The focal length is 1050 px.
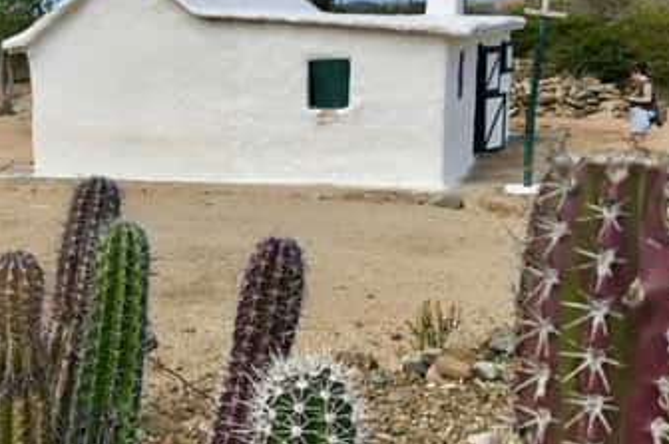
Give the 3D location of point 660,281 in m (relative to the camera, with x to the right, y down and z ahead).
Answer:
(0.44, 0.08, 1.45)

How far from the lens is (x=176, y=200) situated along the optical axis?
12.7 meters

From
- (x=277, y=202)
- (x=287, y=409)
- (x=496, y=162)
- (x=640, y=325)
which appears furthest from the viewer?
(x=496, y=162)

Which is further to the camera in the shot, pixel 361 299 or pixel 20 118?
pixel 20 118

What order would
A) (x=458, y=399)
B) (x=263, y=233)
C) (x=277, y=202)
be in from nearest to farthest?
(x=458, y=399)
(x=263, y=233)
(x=277, y=202)

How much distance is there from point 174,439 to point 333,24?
385 inches

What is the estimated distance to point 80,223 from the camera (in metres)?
3.08

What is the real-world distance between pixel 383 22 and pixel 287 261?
11320 mm

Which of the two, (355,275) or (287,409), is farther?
(355,275)

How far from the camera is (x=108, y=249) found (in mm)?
2616

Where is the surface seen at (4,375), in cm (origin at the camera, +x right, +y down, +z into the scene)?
(-75, 35, 235)

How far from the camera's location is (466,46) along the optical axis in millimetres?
14975

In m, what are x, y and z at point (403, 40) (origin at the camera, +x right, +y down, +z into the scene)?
(0.87, -2.32, 13.59)

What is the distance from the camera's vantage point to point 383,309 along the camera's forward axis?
750 cm

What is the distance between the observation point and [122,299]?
8.53ft

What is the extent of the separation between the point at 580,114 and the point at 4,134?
500 inches

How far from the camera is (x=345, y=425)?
188 cm

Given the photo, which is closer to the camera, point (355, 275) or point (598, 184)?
point (598, 184)

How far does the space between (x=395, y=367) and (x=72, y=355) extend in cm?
345

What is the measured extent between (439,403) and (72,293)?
8.95ft

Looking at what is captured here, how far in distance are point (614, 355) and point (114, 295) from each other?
1458mm

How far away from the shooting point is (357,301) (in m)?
7.73

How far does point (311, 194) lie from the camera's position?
13261mm
